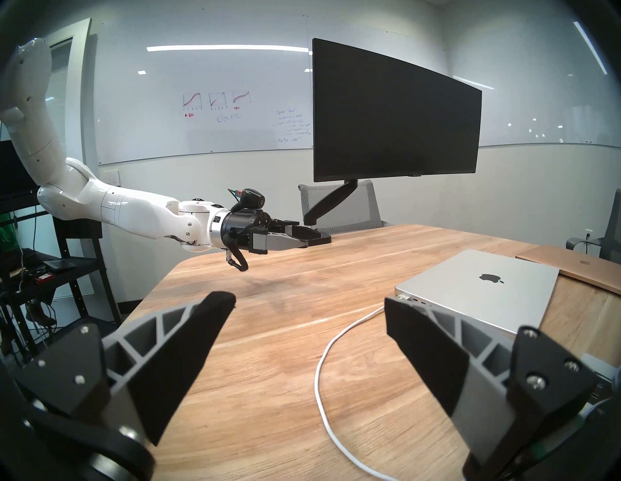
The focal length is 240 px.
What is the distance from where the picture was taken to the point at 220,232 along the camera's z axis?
0.430 meters

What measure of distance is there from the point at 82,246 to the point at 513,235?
12.437 ft

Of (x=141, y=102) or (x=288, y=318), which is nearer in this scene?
(x=288, y=318)

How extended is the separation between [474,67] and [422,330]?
10.497 ft

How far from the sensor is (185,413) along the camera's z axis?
0.202 m

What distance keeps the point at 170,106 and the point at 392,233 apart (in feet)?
6.035

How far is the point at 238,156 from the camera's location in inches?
72.83

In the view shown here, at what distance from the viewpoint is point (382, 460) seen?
5.96 inches

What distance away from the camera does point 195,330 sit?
7.9 cm

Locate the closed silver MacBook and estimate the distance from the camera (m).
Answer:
(480, 286), 0.377 m

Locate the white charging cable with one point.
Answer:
(319, 368)

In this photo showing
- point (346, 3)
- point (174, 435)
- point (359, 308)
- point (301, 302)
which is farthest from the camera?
point (346, 3)

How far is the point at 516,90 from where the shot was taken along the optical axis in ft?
5.687

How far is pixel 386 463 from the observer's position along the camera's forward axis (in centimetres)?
14.9

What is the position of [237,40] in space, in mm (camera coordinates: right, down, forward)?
(-559, -1573, 1677)

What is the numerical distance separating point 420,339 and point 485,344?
0.94 inches

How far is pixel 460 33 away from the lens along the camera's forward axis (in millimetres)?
2096

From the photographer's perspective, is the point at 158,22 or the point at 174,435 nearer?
the point at 174,435

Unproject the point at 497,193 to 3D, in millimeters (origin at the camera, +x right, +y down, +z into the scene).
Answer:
(1868, -416, 2088)
